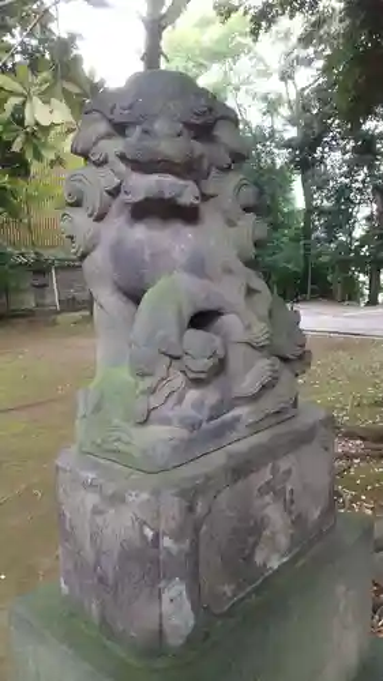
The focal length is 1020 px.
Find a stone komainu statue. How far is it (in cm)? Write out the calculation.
Location: (175, 278)
Opposite edges: (150, 71), (196, 455)
Apparent span = √((196 - 150)² + (455 - 71)²) = 387 px
Actual span ≈ 85.0 cm
Distance from the camera = focal length · actual span / apparent span = 1020 · 85.0 / 387 = 224.0 cm
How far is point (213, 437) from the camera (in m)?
2.211
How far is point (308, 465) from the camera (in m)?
2.424
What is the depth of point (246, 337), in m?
2.273
